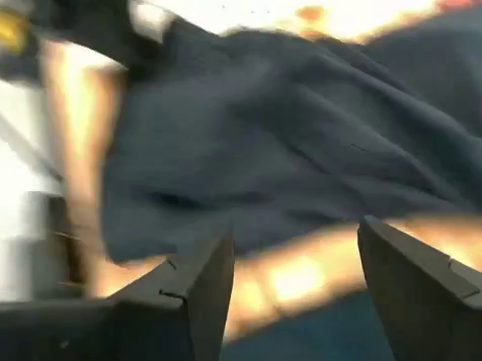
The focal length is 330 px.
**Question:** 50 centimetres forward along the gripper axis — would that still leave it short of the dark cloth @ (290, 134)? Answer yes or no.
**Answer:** No

